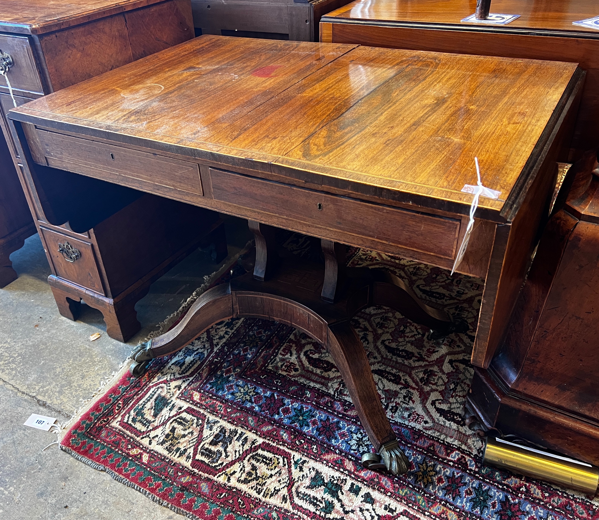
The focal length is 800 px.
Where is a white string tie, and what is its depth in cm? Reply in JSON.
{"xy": [474, 206], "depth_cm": 108.8}
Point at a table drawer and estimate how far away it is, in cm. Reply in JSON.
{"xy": [341, 215], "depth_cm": 122.0}
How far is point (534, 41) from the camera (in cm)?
154.0
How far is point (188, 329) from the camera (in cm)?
168.8
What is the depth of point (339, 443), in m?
1.54
